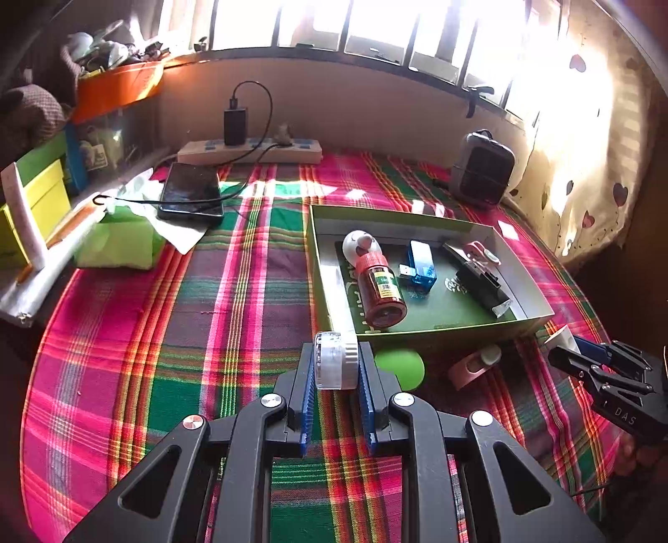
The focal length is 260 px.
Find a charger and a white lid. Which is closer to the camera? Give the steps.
Charger: at (236, 127), depth ≈ 35.6 cm
White lid: at (336, 359), depth ≈ 10.6 cm
Comparison: 10.6 < 35.6
Answer: white lid
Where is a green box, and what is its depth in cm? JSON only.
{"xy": [438, 334], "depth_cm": 15.9}
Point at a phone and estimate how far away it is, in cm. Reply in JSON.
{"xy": [190, 192], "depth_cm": 25.7}
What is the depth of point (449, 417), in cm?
7.0
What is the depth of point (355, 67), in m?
0.384
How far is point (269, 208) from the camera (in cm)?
28.0
